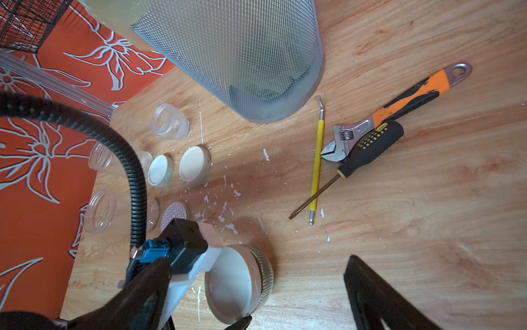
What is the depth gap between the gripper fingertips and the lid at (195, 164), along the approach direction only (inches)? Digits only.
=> 12.3
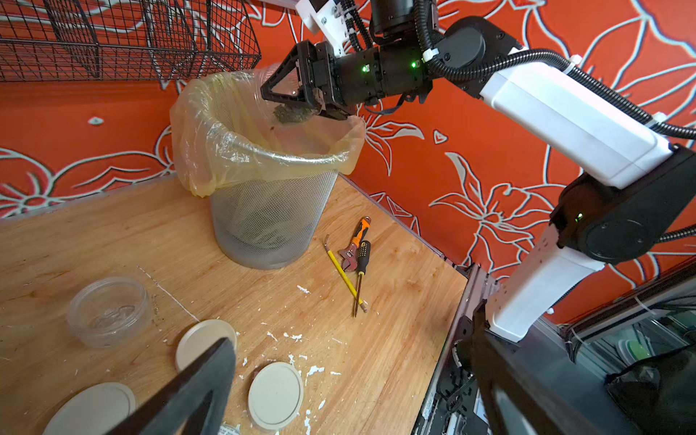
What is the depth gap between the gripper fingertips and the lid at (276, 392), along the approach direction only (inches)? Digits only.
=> 6.0
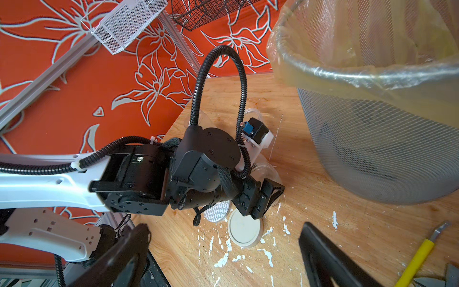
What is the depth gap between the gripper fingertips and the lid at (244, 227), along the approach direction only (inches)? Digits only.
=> 7.3
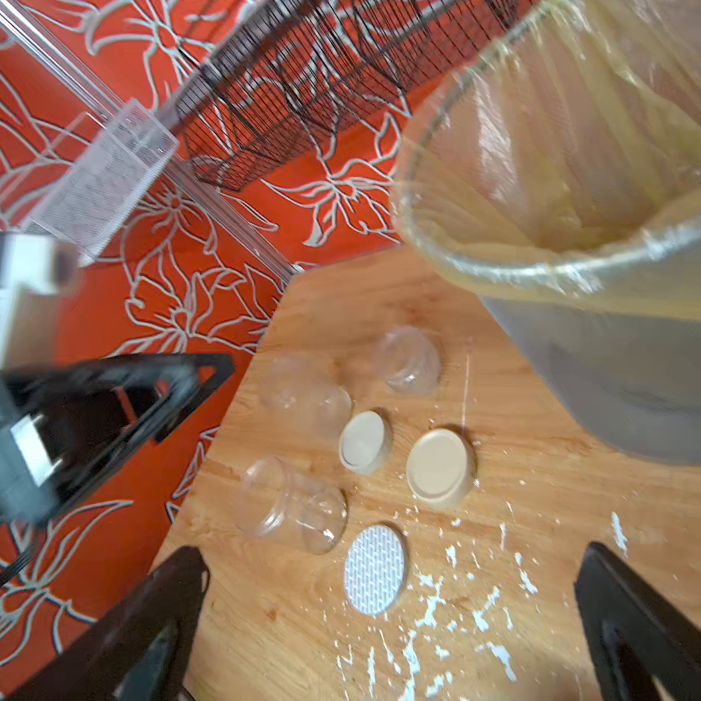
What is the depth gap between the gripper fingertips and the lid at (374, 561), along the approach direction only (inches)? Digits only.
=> 9.2
